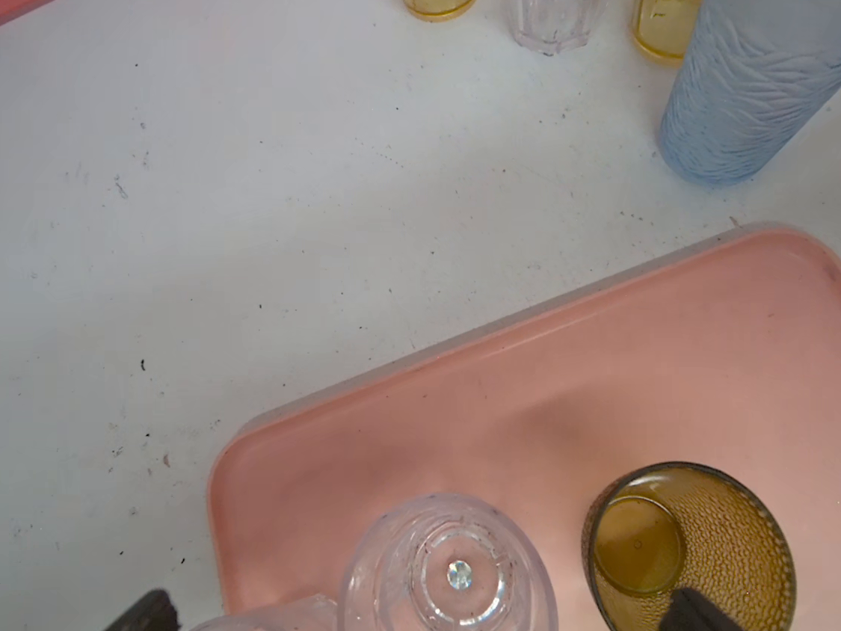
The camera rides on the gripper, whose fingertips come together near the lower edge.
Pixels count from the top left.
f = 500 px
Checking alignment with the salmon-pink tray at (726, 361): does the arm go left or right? From what I can see, right.
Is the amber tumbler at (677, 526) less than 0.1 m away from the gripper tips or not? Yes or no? No
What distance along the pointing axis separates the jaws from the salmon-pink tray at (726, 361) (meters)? 0.182 m along the approach axis.
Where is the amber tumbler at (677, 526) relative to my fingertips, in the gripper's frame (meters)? Move the gripper 0.135 m right, 0.111 m down and 0.128 m forward.
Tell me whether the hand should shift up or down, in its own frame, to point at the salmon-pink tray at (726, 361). Move down.
